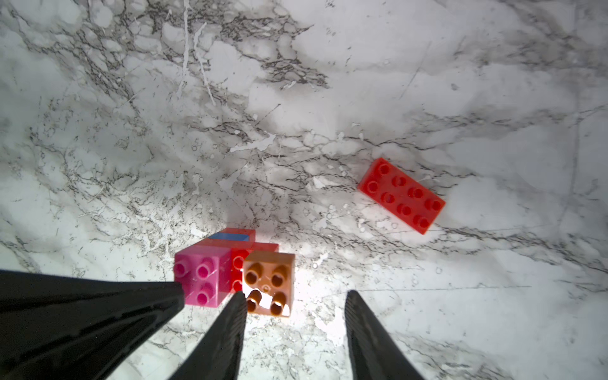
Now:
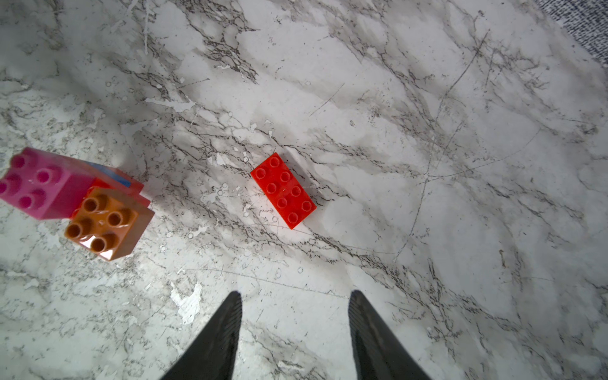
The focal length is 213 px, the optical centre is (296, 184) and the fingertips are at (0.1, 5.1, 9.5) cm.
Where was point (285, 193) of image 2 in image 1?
[406, 199]
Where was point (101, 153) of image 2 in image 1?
[212, 214]
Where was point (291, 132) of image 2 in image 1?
[384, 126]
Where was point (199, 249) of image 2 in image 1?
[326, 275]
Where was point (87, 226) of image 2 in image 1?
[257, 296]
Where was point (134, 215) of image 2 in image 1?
[288, 268]
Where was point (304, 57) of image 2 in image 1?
[372, 32]
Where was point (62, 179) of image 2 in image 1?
[215, 265]
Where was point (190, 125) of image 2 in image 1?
[278, 158]
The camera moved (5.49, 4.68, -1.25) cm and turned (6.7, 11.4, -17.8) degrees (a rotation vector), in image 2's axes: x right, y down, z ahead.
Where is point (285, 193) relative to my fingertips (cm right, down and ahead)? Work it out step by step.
In image 1: (406, 199)
Lens distortion: small
Corrected for the turn = (406, 199) rotated by (-6.7, -11.4, 17.8) degrees = (346, 247)
Shift in x = 346 - 285 = 61 px
Pixels from centre = 346 - 296 = 50 px
Depth = (focal length * move right - pixels from centre * move ahead) / shift = (213 * 5.49 - 50 * (-1.25)) / 61 = (1169.37 - (-62.5)) / 61 = 1231.87 / 61 = 20.2 cm
Right of the camera = (x - centre x) * depth / focal length = (285 - 296) * 20.2 / 213 = -1.0 cm
Down from the camera = (y - centre y) * depth / focal length = (193 - 184) * 20.2 / 213 = 0.9 cm
Offset = (right, down, depth) - fingertips = (-1.0, 0.9, 20.2) - (0.1, 5.1, 9.5) = (-1.1, -4.2, 10.7) cm
Between the fingers? no
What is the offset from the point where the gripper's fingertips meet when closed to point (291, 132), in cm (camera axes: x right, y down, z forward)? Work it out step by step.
In image 1: (384, 126)
Lens distortion: small
Corrected for the turn = (384, 126) rotated by (-6.7, -11.4, 17.8) degrees = (346, 175)
Shift in x = 346 - 291 = 55 px
Pixels from centre = 346 - 296 = 50 px
Depth = (focal length * move right - pixels from centre * move ahead) / shift = (213 * 5.49 - 50 * (-1.25)) / 55 = (1169.37 - (-62.5)) / 55 = 1231.87 / 55 = 22.4 cm
Right of the camera ~ -0.5 cm
Down from the camera ~ -5.1 cm
Offset = (right, down, depth) - fingertips = (-0.5, -5.1, 22.4) - (0.1, 5.1, 9.5) = (-0.6, -10.2, 12.9) cm
Between the fingers? no
